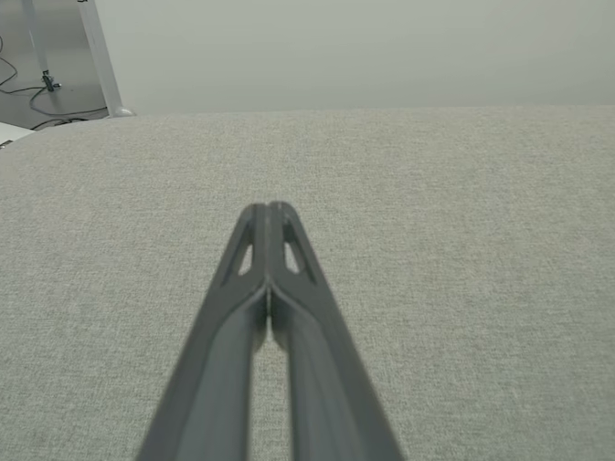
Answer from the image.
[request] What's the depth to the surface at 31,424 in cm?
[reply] It's about 19.6 centimetres away.
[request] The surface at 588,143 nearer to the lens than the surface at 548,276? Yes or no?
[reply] no
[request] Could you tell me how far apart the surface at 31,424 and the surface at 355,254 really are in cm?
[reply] ~18.7 centimetres
